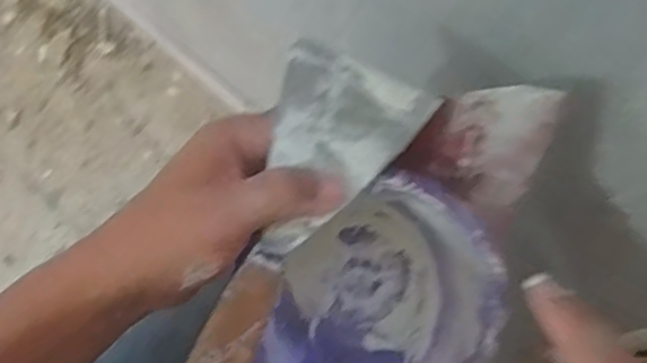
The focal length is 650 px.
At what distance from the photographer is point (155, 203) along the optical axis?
299 mm

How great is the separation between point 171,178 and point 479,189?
0.15 metres

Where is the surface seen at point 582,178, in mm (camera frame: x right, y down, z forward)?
(151, -1, 389)

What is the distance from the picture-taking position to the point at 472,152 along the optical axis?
0.32 meters

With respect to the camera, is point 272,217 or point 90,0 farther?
point 90,0

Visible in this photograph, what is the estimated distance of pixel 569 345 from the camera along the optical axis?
23.3 centimetres

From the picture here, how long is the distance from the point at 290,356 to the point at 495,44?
19.3 centimetres

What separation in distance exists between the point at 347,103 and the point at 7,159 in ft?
2.31

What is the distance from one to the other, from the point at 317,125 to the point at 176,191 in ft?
0.23

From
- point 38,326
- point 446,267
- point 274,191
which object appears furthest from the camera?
point 446,267

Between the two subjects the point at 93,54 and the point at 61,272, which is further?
the point at 93,54

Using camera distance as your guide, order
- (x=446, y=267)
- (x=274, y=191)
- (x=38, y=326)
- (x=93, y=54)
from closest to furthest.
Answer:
(x=274, y=191), (x=38, y=326), (x=446, y=267), (x=93, y=54)

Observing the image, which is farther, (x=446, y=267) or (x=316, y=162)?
(x=446, y=267)

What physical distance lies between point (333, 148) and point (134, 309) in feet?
0.41

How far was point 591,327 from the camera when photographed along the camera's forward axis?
0.772 feet

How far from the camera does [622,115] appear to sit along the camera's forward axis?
322 mm

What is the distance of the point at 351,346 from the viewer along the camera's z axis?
1.205 feet

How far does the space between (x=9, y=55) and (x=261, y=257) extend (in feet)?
2.55

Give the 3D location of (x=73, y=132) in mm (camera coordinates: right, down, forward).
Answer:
(-339, -66, 881)

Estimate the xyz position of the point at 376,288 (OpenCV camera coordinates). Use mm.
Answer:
(30, 60, 367)

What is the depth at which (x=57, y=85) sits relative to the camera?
901 millimetres

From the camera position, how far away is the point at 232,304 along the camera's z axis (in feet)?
0.95

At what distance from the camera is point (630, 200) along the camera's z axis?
368 mm
